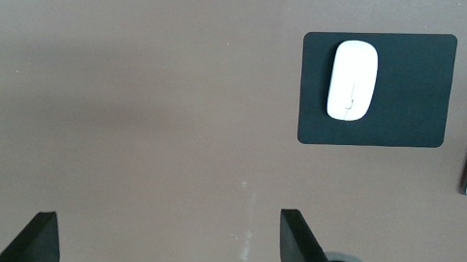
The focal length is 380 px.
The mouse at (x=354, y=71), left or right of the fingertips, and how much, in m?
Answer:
right by 0.224
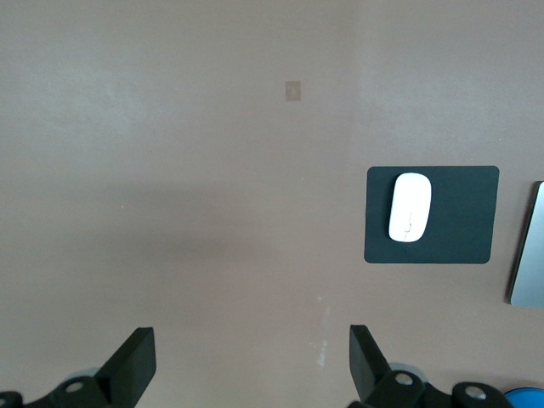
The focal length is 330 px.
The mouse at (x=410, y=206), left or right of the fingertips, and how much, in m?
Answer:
right by 0.224
